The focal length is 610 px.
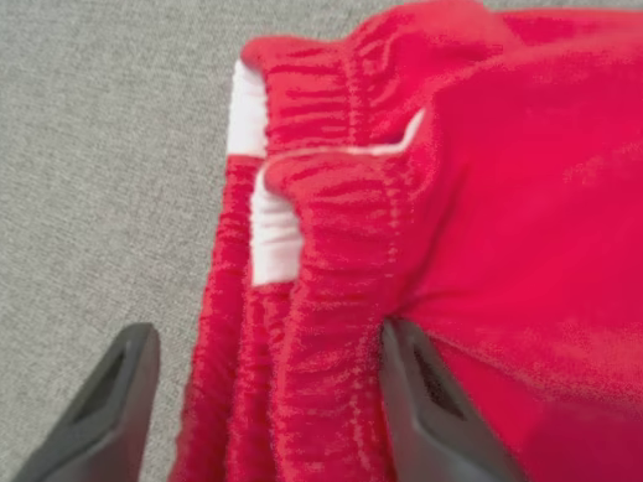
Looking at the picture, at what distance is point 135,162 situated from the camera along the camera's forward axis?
18.0 cm

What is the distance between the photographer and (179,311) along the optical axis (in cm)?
15.4

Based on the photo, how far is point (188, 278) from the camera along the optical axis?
15.7 centimetres

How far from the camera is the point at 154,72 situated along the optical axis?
0.192 meters

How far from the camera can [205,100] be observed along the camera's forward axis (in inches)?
6.99
